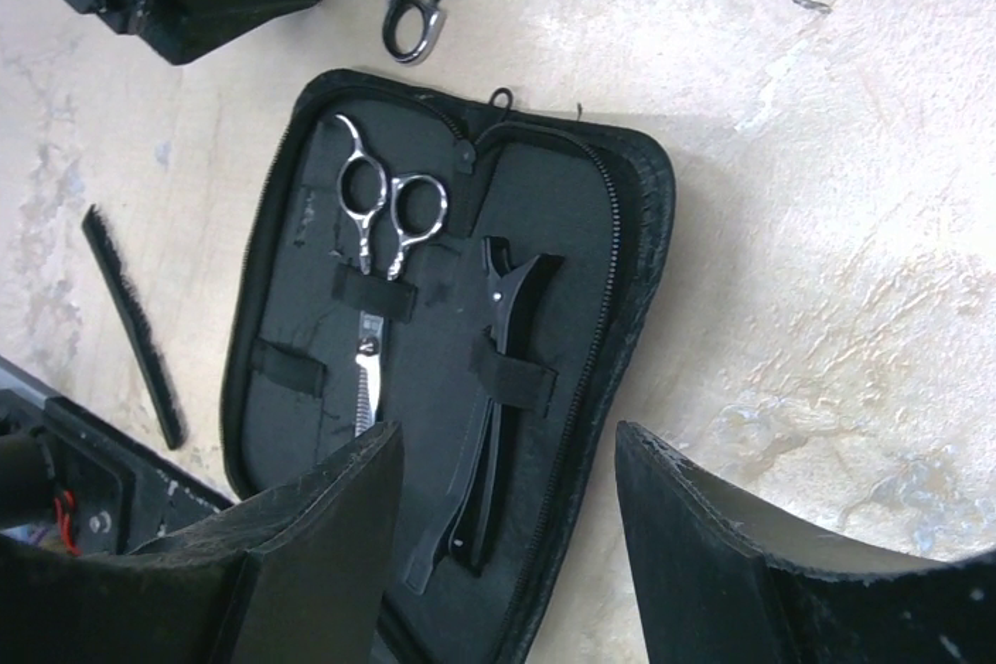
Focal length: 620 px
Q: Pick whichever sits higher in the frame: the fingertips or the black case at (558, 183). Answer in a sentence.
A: In the frame, the black case at (558, 183) appears higher than the fingertips.
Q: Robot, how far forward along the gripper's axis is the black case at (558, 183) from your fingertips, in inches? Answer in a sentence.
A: The fingertips would come level with the black case at (558, 183) after a forward move of 3.8 in.
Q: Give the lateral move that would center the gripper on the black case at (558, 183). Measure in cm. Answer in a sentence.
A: Measured sideways from the fingers, the position of the black case at (558, 183) is 1.7 cm to the right.
